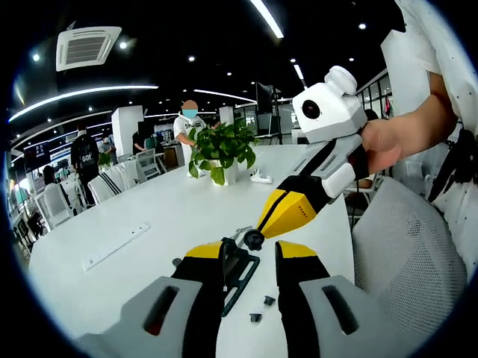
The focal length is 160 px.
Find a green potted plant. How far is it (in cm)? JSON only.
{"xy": [221, 147], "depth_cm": 66.0}
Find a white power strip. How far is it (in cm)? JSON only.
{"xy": [122, 242], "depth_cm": 34.9}
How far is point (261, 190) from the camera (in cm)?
65.8
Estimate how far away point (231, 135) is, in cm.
67.1
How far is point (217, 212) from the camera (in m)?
0.516
